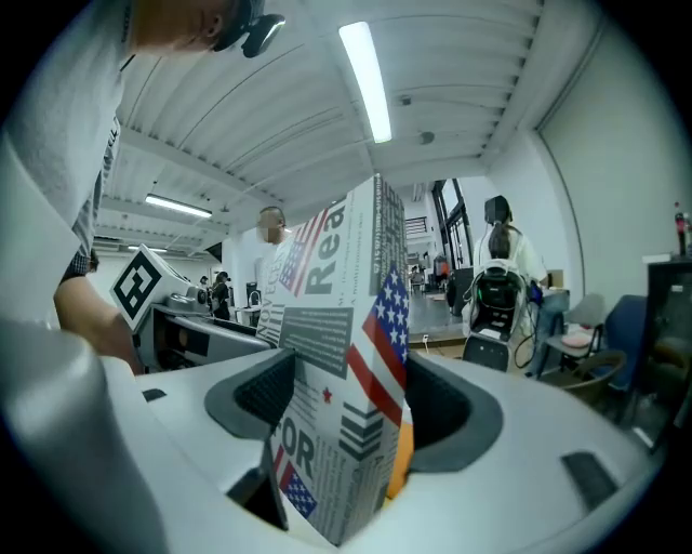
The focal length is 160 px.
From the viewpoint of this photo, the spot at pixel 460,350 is 5.6ft away.
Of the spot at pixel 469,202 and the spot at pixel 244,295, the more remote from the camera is the spot at pixel 244,295.
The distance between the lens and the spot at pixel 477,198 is 7.9ft.
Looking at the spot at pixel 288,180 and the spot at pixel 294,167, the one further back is the spot at pixel 288,180.
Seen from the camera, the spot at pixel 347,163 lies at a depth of 7.1ft.
